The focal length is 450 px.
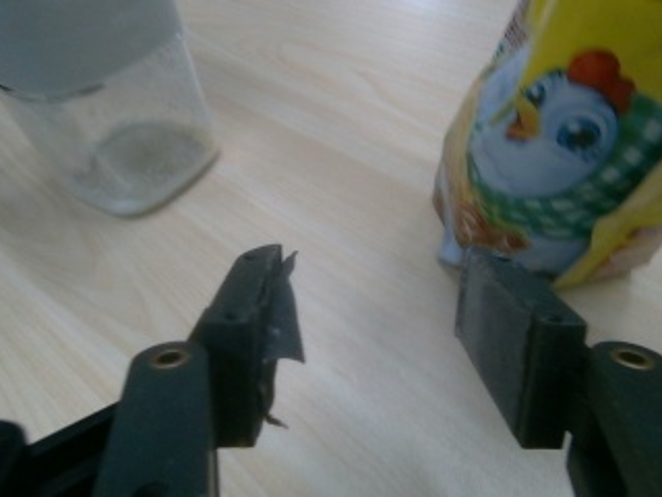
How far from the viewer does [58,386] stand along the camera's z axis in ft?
0.536

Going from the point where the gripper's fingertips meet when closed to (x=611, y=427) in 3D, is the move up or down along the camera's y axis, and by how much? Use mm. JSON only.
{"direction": "down", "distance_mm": 17}

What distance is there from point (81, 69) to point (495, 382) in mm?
169

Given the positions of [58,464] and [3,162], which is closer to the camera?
[58,464]

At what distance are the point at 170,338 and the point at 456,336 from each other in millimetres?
107

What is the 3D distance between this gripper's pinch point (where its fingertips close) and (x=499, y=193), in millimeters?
54

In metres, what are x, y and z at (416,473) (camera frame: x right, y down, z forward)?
(0.026, 0.068, 0.135)

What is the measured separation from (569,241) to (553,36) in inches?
2.44

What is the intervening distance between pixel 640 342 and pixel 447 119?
143 mm

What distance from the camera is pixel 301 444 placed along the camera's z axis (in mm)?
143

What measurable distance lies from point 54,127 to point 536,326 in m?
0.195

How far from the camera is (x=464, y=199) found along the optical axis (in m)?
0.152

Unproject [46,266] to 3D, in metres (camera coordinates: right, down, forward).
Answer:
(-0.129, 0.008, 0.202)

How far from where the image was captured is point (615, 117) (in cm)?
10.0

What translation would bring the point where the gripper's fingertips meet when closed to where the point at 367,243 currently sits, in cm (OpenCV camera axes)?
(0.7, -0.9, 8.1)

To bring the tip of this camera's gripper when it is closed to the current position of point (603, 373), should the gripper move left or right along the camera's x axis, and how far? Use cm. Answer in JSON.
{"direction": "right", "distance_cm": 3.1}

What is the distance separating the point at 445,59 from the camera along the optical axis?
0.934ft

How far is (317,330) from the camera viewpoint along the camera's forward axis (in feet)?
0.555

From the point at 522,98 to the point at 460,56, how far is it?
0.635 ft

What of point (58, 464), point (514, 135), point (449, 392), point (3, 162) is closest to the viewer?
point (58, 464)

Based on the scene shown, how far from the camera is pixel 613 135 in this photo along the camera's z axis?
103 mm

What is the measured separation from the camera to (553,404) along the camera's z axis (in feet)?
0.241

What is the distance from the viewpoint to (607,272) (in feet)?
0.514

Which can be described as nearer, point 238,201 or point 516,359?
point 516,359

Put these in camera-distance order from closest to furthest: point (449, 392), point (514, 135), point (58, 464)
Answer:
point (58, 464) → point (514, 135) → point (449, 392)

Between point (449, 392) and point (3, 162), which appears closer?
point (449, 392)

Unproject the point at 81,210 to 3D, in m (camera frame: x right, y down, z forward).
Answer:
(-0.124, -0.019, 0.223)
